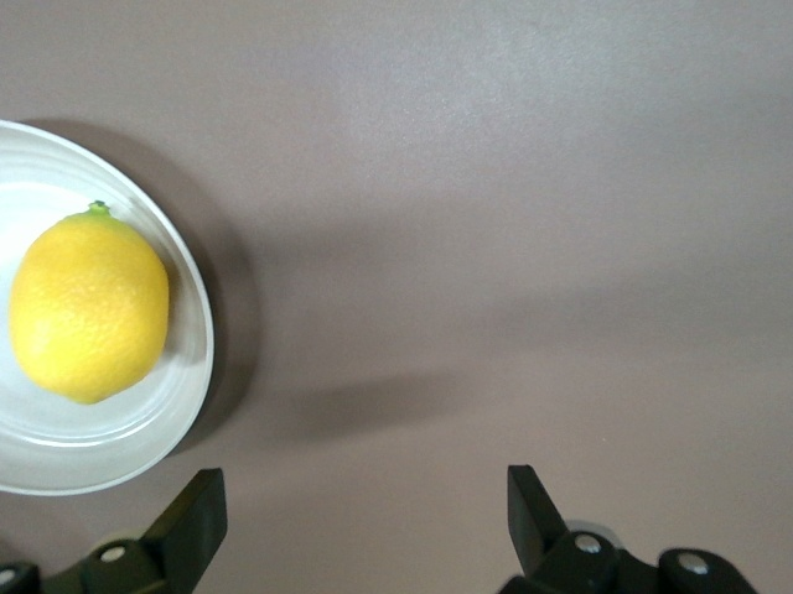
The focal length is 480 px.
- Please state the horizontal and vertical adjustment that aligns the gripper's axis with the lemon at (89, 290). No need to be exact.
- It's 12 centimetres left and 6 centimetres up in the gripper's frame.
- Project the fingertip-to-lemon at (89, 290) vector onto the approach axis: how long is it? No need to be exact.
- 4 centimetres or so.
